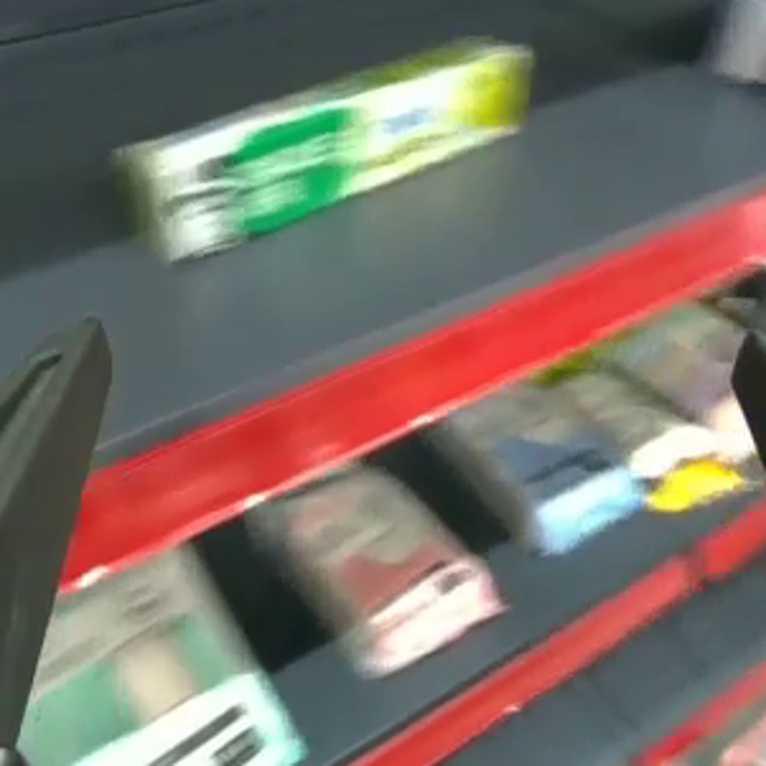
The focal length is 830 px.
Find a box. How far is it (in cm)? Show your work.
Location: (245, 174)
Edges: (318, 90), (351, 194)
Size in pixels = sqrt((351 - 318)^2 + (194 - 90)^2) = 109 px
Physical size ≈ 5.6 cm
Distance from the camera = focal length * physical size / size in pixels = 830 * 5.6 / 109 = 42.6 cm
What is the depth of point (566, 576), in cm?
76.7
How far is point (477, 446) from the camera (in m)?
0.82
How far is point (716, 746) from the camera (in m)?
1.13
